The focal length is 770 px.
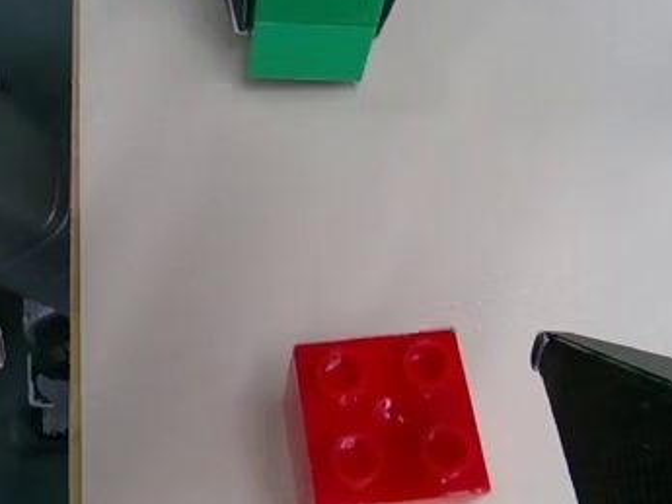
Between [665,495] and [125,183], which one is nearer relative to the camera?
[665,495]

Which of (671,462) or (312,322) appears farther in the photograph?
(312,322)

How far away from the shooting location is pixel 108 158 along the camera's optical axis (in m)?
0.19

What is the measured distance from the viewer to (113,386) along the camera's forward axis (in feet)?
0.53

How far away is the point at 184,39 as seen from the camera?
0.689 ft

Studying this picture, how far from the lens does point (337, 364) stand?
0.14 meters

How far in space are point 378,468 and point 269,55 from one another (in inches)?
4.39

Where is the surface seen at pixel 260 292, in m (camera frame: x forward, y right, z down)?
(0.179, -0.018, 0.010)

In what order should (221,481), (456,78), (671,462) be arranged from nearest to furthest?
(671,462) < (221,481) < (456,78)

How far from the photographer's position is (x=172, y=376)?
0.548 feet

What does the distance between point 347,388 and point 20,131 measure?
325 millimetres

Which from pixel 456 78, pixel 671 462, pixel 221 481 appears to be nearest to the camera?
pixel 671 462

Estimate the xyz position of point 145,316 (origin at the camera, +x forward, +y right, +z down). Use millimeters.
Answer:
(173, -44, 15)

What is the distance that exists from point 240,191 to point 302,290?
31mm

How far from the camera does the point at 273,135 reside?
0.655ft

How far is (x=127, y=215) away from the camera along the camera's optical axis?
0.18 metres

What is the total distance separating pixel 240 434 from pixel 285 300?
3.3cm

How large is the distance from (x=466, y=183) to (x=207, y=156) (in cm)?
6.5

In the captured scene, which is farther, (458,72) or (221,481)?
(458,72)

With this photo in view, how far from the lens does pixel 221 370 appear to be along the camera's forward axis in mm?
169

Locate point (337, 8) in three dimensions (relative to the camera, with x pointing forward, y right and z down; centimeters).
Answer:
(18.8, 0.0, -5.8)

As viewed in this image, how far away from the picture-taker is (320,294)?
0.18 meters

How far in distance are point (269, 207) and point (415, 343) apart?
0.06 meters
